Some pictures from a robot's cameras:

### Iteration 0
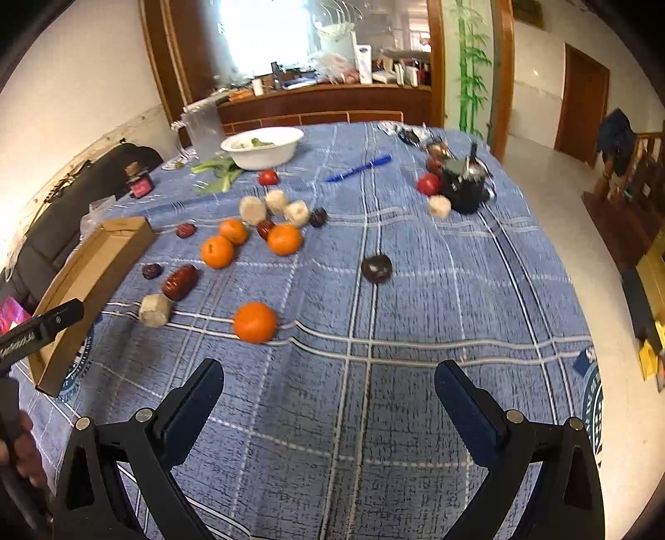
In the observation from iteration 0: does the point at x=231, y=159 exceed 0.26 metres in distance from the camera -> Yes

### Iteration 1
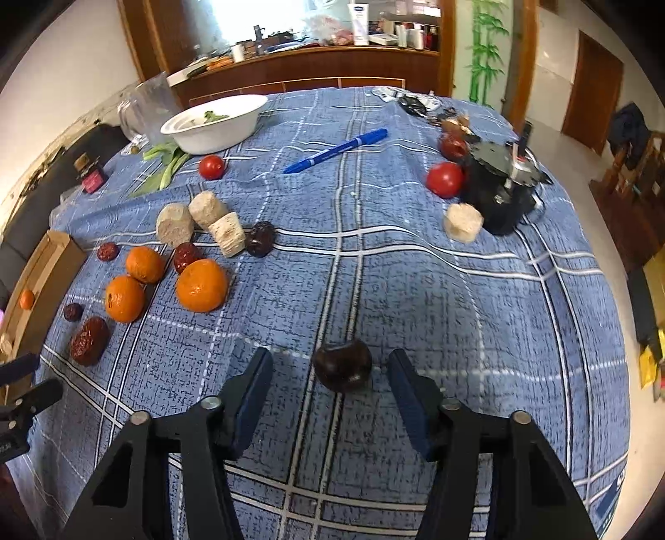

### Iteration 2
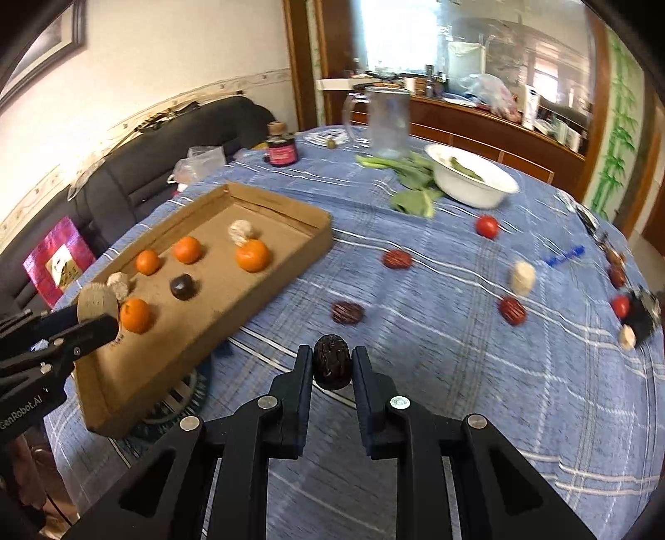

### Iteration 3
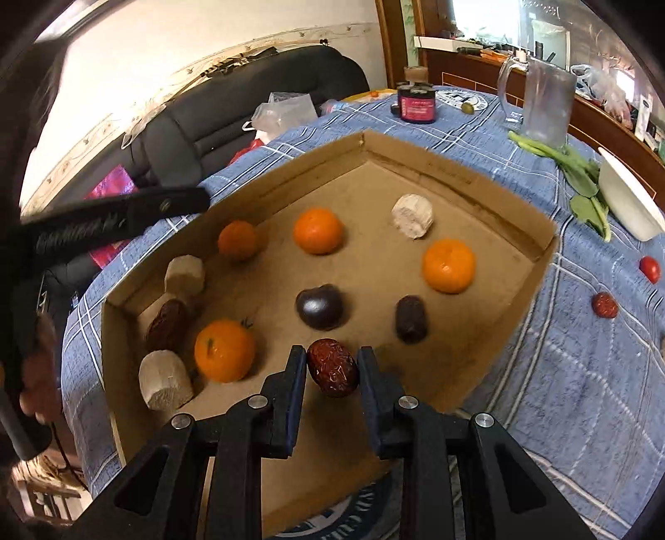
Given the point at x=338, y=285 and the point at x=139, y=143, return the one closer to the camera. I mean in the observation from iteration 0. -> The point at x=338, y=285
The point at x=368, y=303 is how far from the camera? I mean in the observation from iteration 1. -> Approximately 0.144 metres
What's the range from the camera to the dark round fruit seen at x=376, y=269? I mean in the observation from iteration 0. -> Approximately 0.214 metres
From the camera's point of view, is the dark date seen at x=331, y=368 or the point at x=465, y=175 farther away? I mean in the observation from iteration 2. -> The point at x=465, y=175
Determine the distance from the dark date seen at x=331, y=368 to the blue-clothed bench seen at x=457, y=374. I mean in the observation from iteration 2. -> Approximately 0.115 metres
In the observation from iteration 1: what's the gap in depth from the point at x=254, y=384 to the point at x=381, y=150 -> Approximately 0.147 metres
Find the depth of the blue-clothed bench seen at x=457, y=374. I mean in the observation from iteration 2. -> Approximately 0.171 metres
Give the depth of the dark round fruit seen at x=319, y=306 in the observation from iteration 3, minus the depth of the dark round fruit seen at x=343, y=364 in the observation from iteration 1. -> 0.026 metres
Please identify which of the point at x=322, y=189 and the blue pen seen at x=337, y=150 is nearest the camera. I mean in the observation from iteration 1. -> The point at x=322, y=189
